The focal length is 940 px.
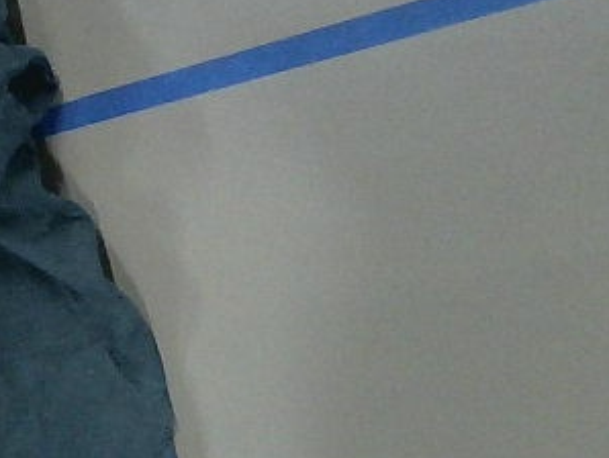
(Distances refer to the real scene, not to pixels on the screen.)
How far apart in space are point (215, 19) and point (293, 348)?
10.8cm

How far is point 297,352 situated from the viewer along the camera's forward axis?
1.008ft

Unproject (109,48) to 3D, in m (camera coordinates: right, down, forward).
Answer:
(-0.065, -0.060, 0.306)

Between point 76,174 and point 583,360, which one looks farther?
point 76,174

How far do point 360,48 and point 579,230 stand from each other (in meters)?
0.082

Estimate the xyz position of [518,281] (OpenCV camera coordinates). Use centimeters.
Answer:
(6.2, 1.5, 29.0)

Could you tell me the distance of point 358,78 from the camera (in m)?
0.291

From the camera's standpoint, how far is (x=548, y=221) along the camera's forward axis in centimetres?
28.6

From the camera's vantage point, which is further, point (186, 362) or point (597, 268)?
point (186, 362)

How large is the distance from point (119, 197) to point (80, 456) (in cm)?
9.0

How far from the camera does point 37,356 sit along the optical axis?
0.322 m

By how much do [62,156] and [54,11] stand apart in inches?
1.95

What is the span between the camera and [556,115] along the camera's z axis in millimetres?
281

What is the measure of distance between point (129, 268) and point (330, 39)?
101 millimetres

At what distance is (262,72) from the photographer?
296 millimetres

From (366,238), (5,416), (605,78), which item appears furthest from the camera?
(5,416)

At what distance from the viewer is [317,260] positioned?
302mm

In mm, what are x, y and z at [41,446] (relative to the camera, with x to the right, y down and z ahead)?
(-91, 75, 328)

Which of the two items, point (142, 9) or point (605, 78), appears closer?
point (605, 78)

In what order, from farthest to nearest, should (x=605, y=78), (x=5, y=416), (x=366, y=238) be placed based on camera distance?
(x=5, y=416), (x=366, y=238), (x=605, y=78)

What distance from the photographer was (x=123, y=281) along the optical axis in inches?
12.46

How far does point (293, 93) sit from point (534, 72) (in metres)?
0.071

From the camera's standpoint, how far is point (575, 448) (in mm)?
293
